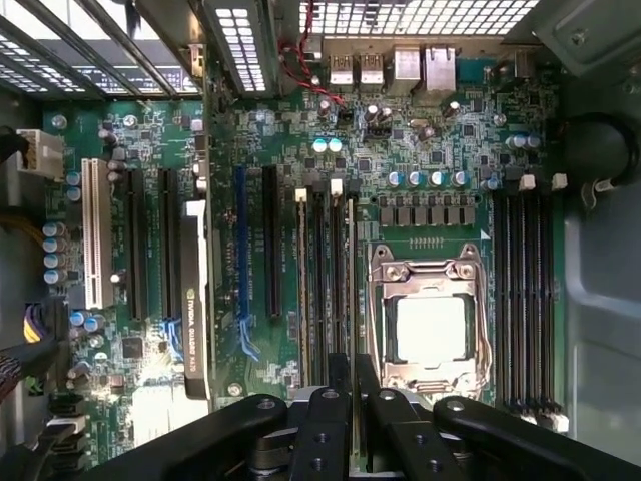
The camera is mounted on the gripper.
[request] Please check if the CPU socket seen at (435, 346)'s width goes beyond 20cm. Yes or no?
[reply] no
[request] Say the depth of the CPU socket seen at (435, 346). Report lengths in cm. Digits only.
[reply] 24.2
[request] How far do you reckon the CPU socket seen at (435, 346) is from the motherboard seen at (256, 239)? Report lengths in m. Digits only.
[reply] 0.127
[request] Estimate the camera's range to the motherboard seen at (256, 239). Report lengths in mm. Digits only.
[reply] 241
